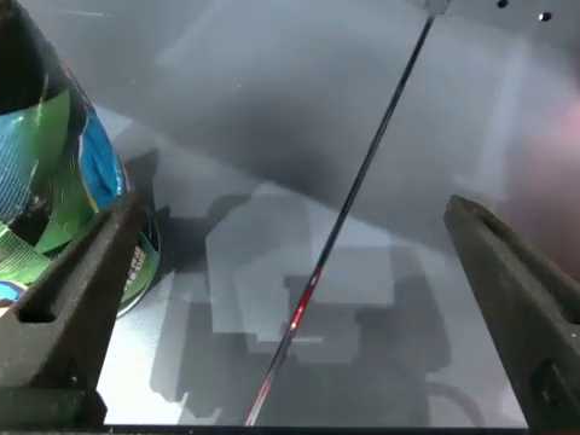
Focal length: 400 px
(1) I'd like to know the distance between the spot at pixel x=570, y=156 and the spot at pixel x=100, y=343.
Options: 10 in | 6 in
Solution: 10 in
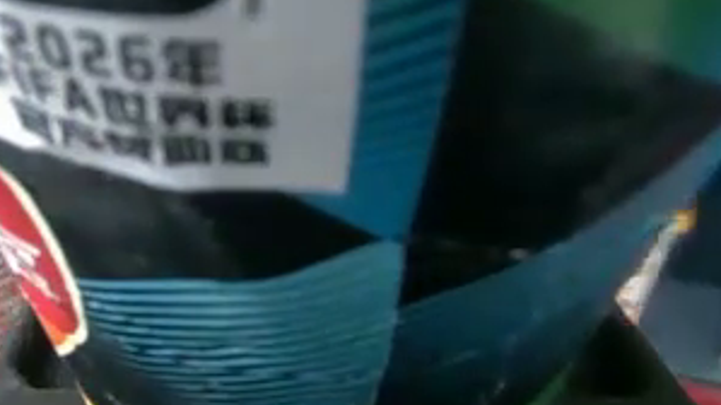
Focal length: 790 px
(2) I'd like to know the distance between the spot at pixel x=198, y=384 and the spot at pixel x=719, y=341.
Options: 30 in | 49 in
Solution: 30 in
